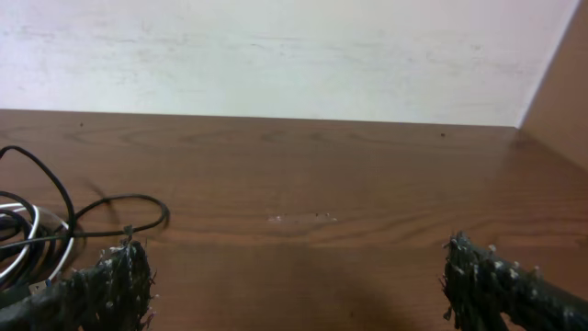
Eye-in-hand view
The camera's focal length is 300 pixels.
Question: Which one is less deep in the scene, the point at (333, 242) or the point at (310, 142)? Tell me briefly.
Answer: Closer: the point at (333, 242)

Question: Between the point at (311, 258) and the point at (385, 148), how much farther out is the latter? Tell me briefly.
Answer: 0.216 meters more distance.

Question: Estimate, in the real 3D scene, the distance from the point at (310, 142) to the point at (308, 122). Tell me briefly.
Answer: It's about 0.086 meters.

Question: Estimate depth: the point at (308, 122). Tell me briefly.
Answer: 0.599 meters, roughly.

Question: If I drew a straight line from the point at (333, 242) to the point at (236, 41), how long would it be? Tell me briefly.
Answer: Around 0.394 meters, point to point.

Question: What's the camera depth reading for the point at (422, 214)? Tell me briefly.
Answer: It's 0.379 meters away.

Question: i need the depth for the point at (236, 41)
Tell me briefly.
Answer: 0.532 meters, roughly.

